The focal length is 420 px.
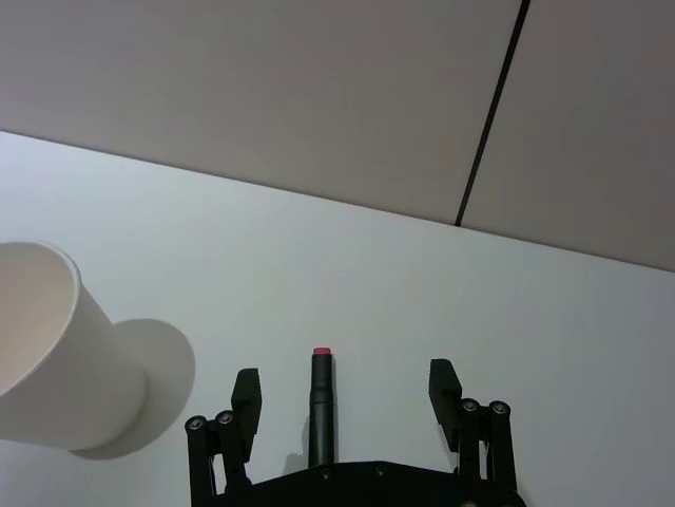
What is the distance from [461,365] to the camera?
11.26 inches

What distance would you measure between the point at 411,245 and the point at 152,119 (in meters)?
0.25

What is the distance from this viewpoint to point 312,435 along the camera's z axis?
243 mm

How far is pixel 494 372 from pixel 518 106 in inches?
6.80

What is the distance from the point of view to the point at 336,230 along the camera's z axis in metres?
0.34

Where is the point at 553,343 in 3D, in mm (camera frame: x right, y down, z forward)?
(153, 63, 290)

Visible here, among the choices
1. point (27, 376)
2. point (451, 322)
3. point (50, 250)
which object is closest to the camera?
point (27, 376)

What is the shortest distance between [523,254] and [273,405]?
0.719 ft

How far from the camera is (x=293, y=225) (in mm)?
352

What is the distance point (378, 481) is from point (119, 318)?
27.3cm

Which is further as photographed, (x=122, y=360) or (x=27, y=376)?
(x=122, y=360)

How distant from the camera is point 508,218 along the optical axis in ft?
1.05

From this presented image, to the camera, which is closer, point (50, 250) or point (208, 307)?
point (50, 250)

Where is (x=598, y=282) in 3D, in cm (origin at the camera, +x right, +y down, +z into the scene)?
(19.8, 2.2, 31.0)

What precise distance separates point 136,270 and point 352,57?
0.23 meters

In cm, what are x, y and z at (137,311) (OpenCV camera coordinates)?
(-15.1, 4.4, 31.6)

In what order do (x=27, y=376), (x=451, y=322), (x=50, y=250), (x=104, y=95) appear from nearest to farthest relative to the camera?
(x=27, y=376)
(x=50, y=250)
(x=451, y=322)
(x=104, y=95)

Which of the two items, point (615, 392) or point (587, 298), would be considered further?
point (587, 298)

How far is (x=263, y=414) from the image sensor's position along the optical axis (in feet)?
0.90

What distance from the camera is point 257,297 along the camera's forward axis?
0.32 metres

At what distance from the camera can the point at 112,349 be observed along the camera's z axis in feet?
0.73

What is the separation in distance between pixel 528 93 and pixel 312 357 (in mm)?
206

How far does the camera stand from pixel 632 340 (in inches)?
11.34
